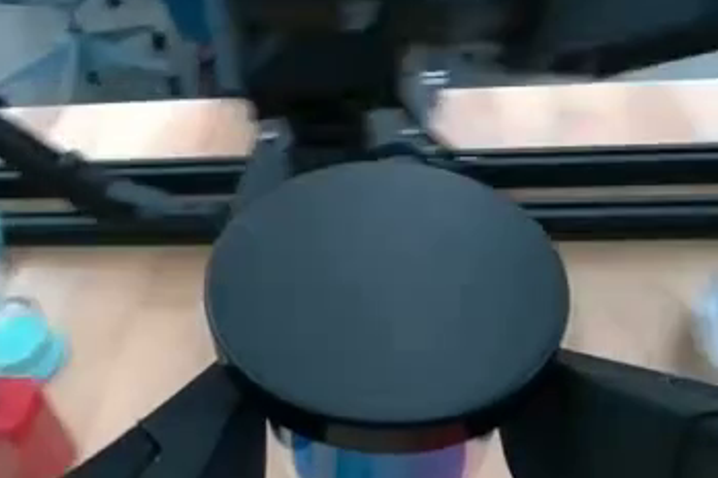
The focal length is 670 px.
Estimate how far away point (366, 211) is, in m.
0.094
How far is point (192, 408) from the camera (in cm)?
7.8
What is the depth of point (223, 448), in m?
0.073
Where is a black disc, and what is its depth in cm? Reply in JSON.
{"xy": [384, 283], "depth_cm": 8.5}
